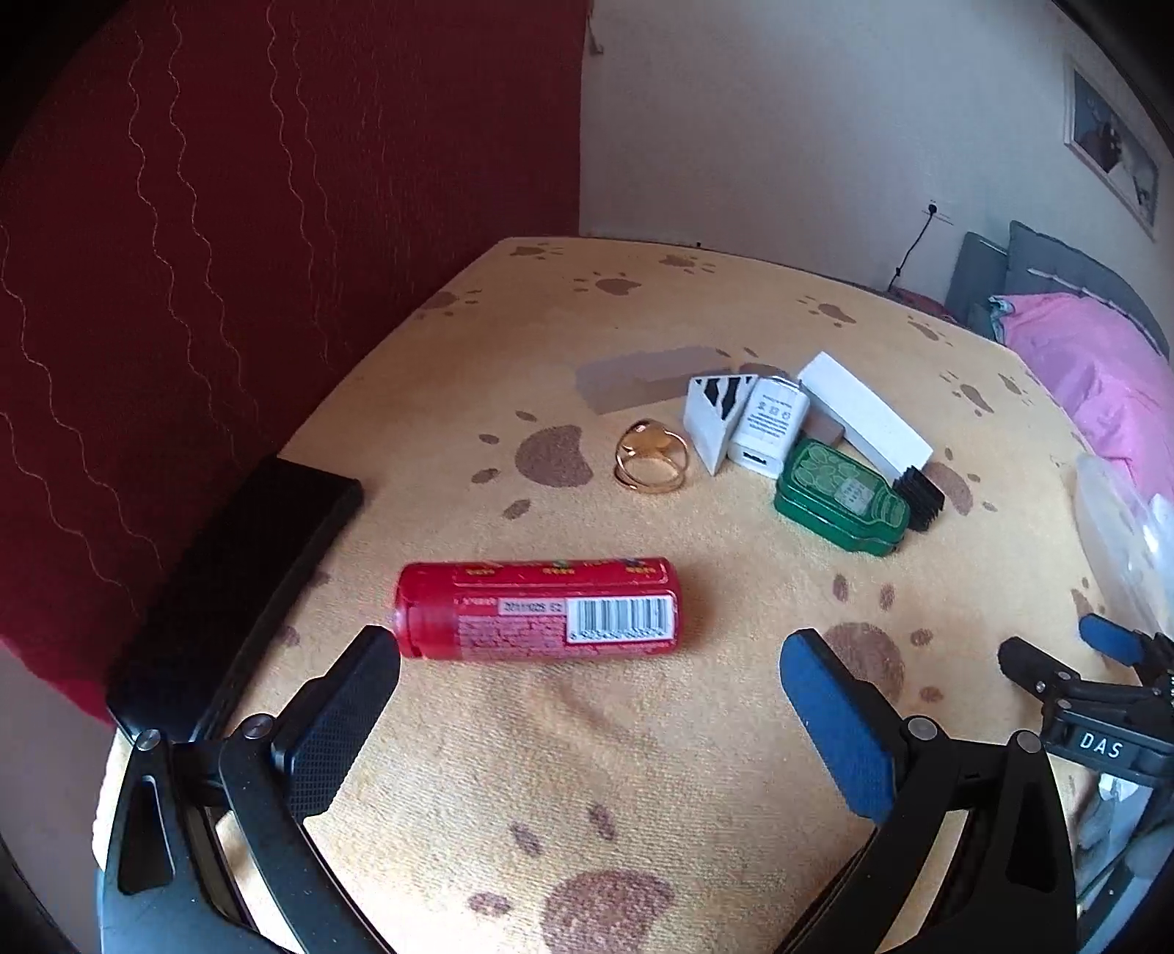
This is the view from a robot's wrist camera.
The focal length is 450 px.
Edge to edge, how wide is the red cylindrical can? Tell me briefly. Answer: Close to 0.029 m.
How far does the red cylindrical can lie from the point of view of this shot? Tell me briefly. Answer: Somewhere near 0.130 m.
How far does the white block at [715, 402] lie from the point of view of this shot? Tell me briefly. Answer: 0.201 m.
